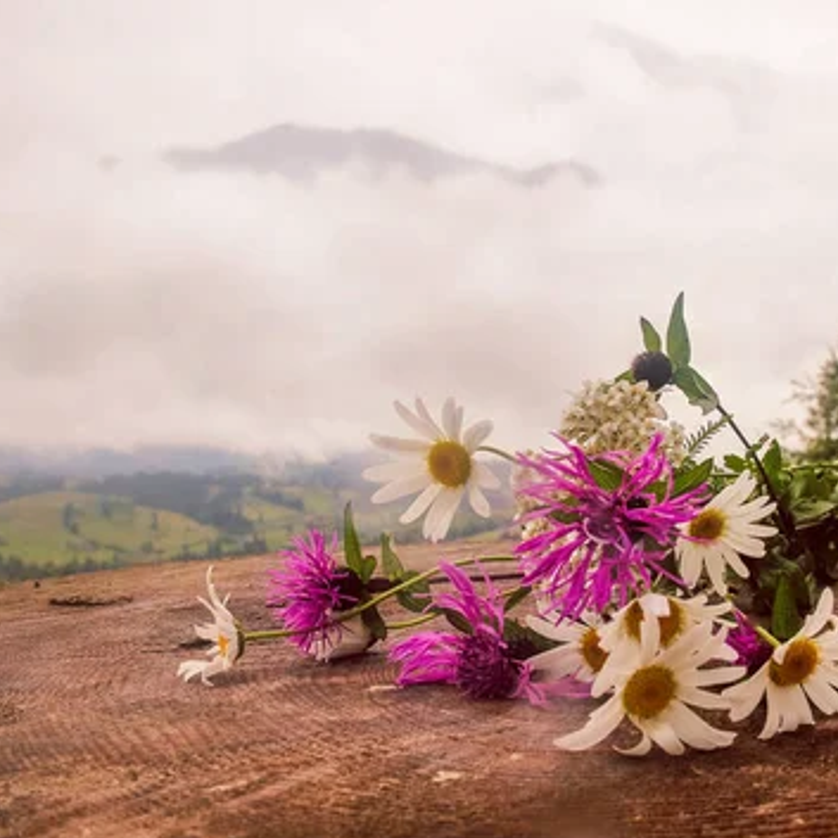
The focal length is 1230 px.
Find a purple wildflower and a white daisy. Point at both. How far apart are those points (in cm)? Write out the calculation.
Purple wildflower: at (601, 525), depth ≈ 32.7 cm
White daisy: at (665, 699), depth ≈ 30.5 cm
Offset across the image ≈ 4.5 cm
Depth offset = 32.7 − 30.5 = 2.2 cm
Distance = √(offset across the image² + depth offset²) = √(4.5² + 2.2²) = 5.0 cm
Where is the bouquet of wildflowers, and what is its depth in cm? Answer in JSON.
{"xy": [606, 566], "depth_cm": 32.6}
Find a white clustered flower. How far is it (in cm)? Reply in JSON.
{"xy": [620, 419], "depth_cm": 36.7}
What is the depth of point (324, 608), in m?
0.397
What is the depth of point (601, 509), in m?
0.327
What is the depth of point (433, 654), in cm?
36.7
